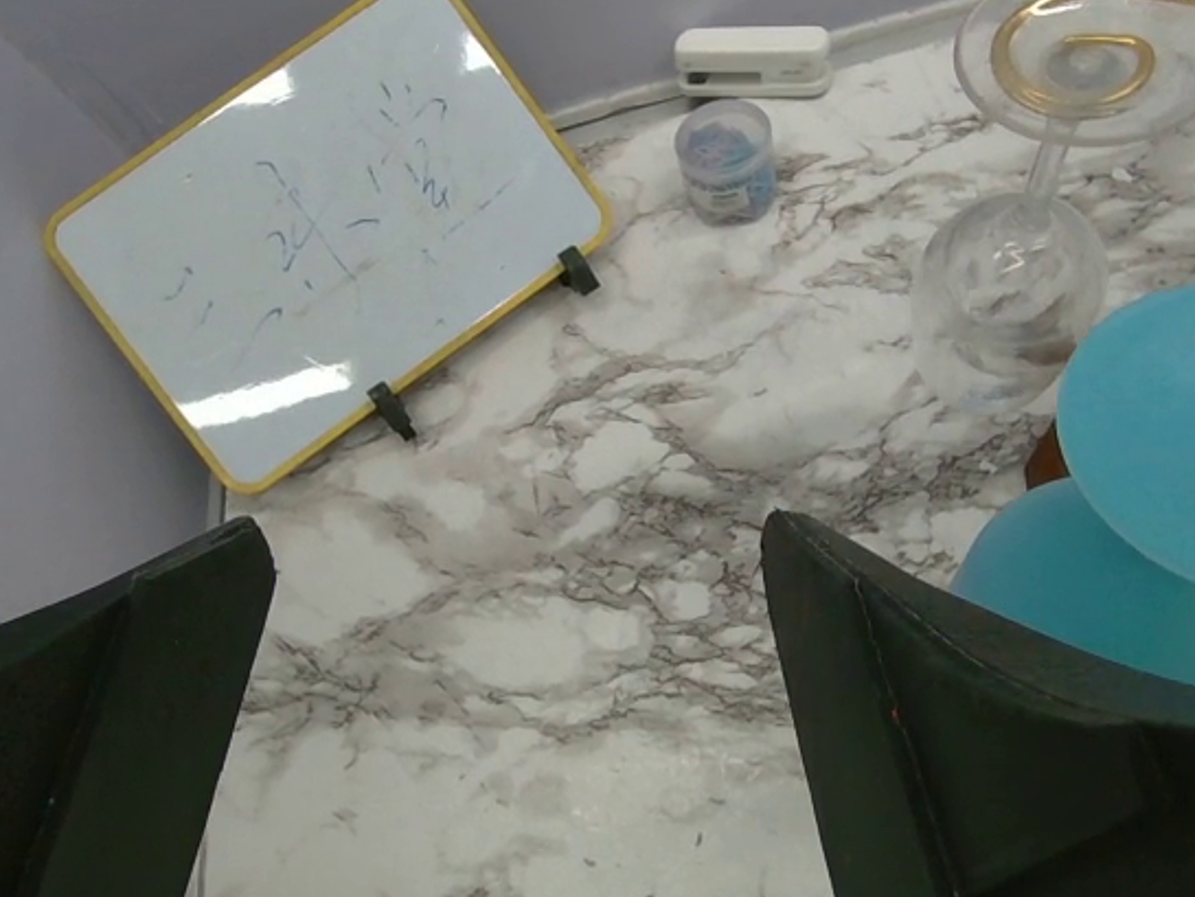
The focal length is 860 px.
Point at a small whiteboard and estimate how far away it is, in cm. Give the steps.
Location: (376, 198)
Edge pixels: (136, 369), (520, 88)
Size in the image = √((520 − 136)² + (369 − 88)²) = 476 px
True size ≈ 29.8 cm
Depth = focal length × true size / size in the image = 860 × 29.8 / 476 = 53.8 cm
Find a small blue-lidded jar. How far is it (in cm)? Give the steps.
Location: (726, 137)
Edge pixels: (719, 102), (733, 222)
Size in the image = √((733 − 719)² + (222 − 102)²) = 121 px
True size ≈ 7.4 cm
Depth = focal length × true size / size in the image = 860 × 7.4 / 121 = 52.6 cm
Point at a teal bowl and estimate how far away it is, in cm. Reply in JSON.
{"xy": [1046, 564], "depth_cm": 24.8}
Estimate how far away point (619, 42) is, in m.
0.607
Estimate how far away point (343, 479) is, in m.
0.557
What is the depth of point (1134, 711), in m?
0.063
